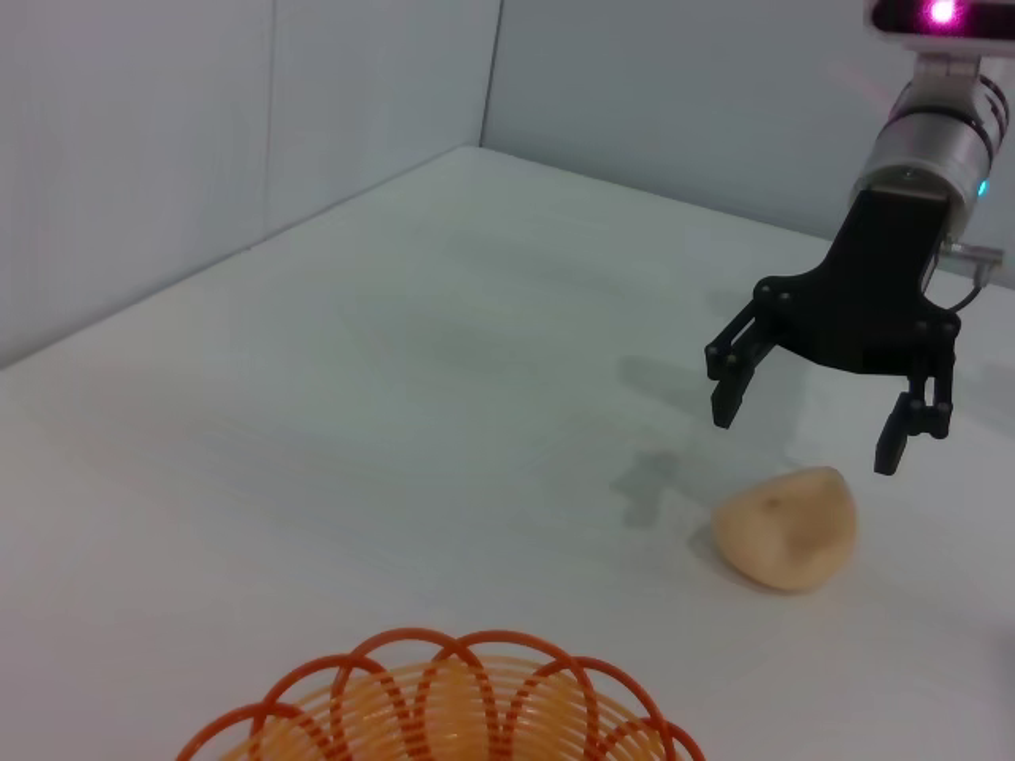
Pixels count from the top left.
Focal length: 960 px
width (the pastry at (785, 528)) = 6 centimeters
